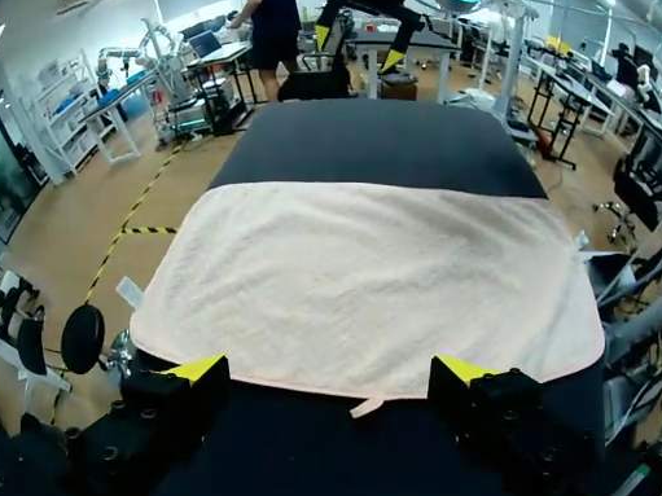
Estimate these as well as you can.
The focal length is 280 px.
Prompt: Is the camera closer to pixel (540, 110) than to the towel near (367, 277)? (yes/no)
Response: No

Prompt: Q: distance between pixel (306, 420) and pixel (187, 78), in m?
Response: 2.95

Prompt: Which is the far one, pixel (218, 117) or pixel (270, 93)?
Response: pixel (218, 117)

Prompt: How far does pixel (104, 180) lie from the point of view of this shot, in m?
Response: 1.98

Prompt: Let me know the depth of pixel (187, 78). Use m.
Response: 2.06

